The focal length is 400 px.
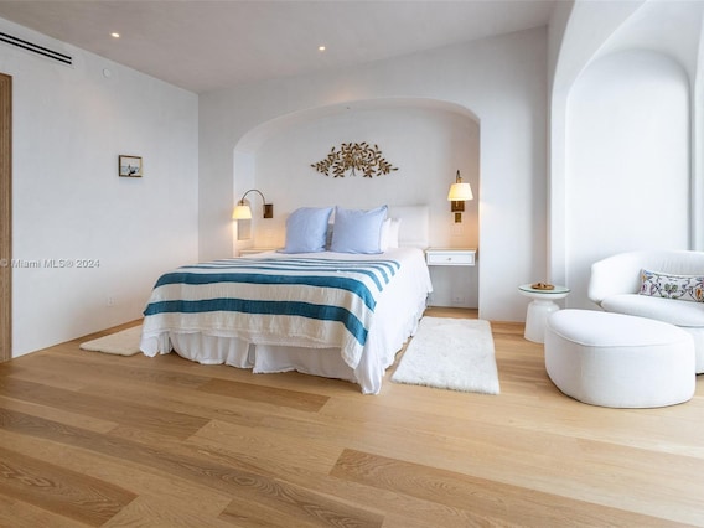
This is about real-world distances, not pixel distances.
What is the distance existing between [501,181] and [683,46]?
1591 mm

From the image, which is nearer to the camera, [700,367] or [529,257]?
[700,367]

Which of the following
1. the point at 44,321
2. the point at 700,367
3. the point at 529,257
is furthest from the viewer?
the point at 529,257

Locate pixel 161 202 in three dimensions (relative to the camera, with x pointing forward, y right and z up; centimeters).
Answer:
(442, -216, 70)

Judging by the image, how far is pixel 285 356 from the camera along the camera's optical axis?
2682 mm

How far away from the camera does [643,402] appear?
209cm

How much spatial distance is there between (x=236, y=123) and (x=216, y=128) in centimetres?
30

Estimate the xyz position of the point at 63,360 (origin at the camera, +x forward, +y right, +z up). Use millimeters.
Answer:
(2922, -2184, -728)

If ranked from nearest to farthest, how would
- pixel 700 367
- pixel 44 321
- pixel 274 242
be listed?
pixel 700 367, pixel 44 321, pixel 274 242

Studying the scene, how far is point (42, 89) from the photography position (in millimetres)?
3179

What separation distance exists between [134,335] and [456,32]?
13.1 feet

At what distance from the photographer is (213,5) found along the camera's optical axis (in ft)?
9.71

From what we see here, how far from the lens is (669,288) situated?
288cm

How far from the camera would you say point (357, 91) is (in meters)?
4.23

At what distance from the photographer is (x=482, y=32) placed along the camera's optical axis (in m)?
3.67

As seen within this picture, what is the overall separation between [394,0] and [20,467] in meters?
3.60

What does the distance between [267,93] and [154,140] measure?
1381 mm

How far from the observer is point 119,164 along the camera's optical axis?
12.7ft

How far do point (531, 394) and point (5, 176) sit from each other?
3.93 meters

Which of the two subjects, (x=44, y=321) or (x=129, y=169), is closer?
(x=44, y=321)

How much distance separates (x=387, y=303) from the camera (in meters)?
2.57

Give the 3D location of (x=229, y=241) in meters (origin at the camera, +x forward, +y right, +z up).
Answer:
(4.90, -1.53, 0.29)

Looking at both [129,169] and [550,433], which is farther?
[129,169]
